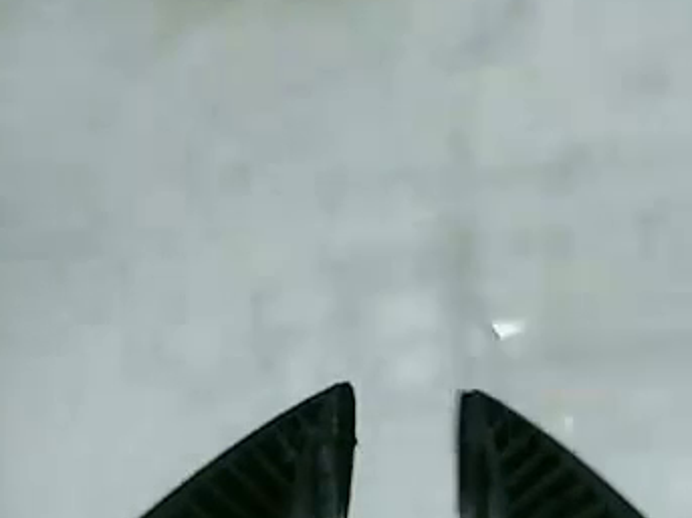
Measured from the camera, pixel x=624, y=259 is 20.9 centimeters away.
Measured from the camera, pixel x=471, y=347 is 21.3 centimeters away.
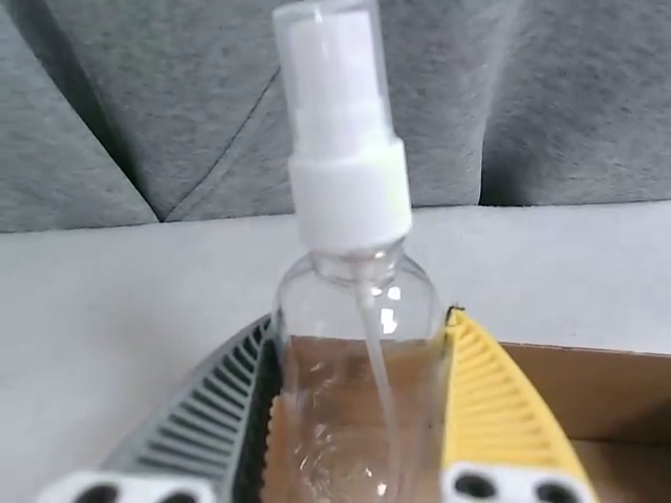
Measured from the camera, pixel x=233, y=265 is 23.5 centimeters away.
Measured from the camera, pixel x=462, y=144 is 22.6 centimeters away.
